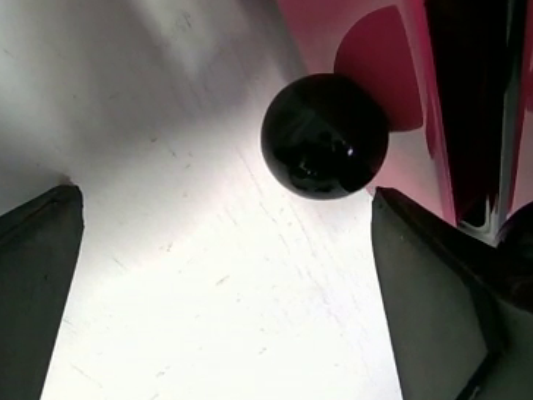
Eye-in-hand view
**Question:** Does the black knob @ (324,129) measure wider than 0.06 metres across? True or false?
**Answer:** False

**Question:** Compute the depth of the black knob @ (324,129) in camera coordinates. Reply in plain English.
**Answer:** The black knob @ (324,129) lies at roughly 0.13 metres from the camera.

